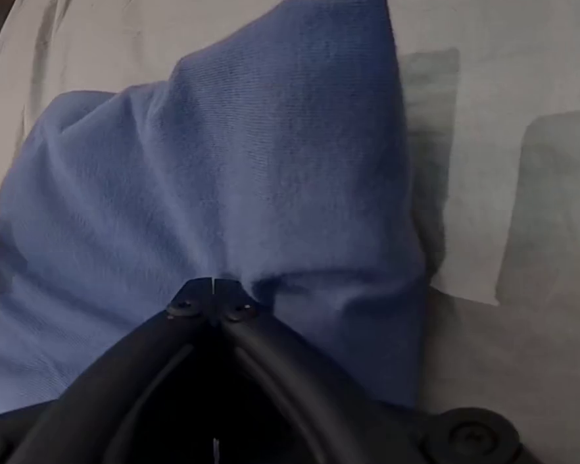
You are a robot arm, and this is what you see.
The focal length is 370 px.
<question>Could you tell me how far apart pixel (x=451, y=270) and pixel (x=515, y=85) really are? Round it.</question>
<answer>5 cm</answer>
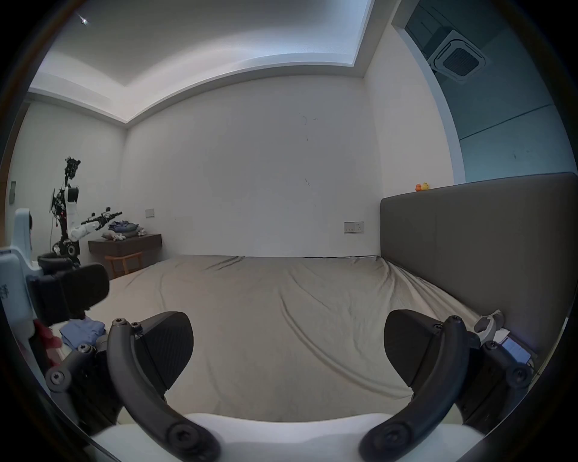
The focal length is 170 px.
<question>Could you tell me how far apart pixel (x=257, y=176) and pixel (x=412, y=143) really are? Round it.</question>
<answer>122 cm</answer>
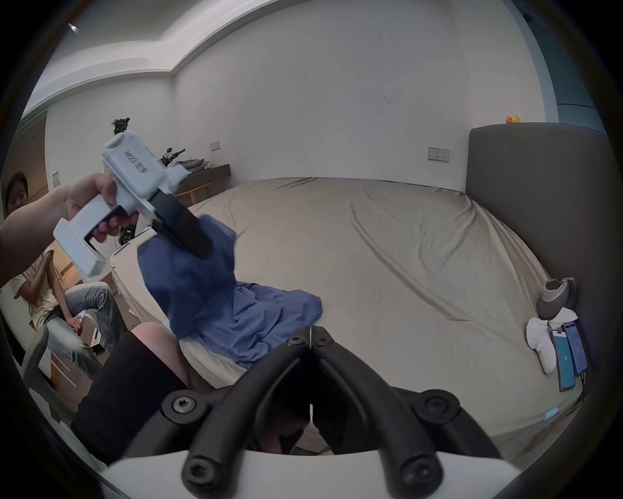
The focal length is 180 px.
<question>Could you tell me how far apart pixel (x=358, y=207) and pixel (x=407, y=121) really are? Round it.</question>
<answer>90 cm</answer>
